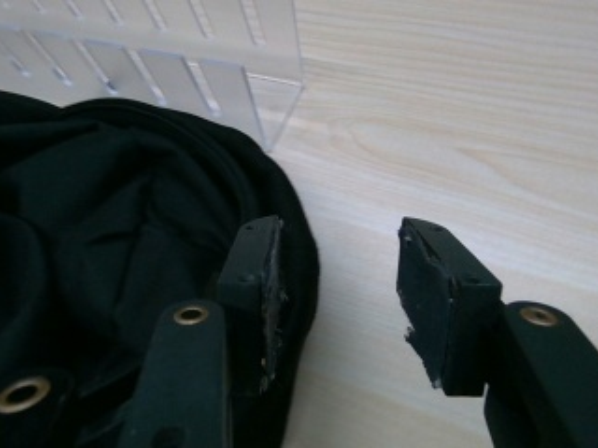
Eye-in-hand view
From the viewpoint, point (481, 107) is farther than point (492, 381) by approximately 19 cm.
Comparing point (582, 241) with point (154, 267), the object at greater depth is point (582, 241).
distance from point (481, 107) to point (574, 243) is roughly 10 cm
From the viewpoint of this photo, point (367, 249) is 22 cm away.
